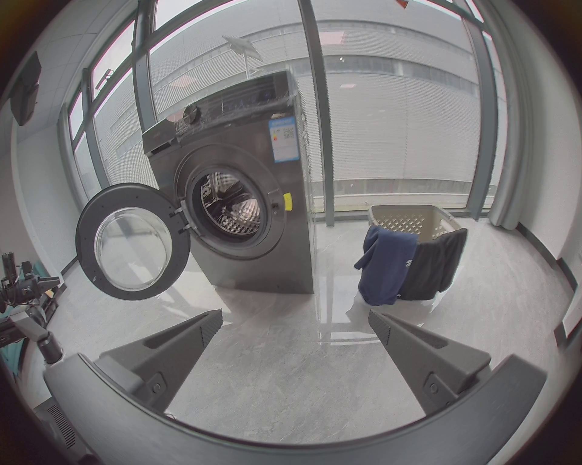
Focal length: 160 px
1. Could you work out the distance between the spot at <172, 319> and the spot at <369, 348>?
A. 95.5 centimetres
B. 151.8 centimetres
A.
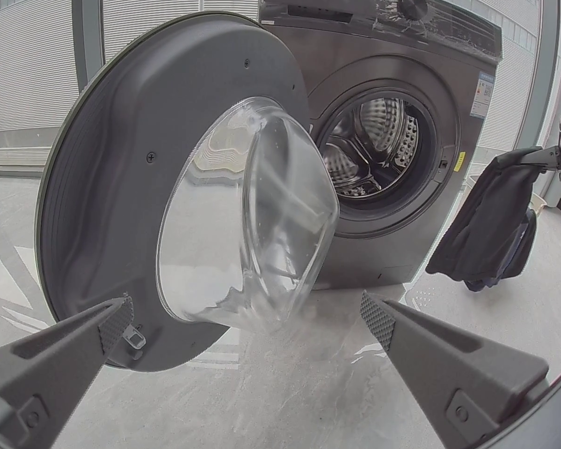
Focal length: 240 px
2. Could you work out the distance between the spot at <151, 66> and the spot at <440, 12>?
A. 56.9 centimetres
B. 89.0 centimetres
A.
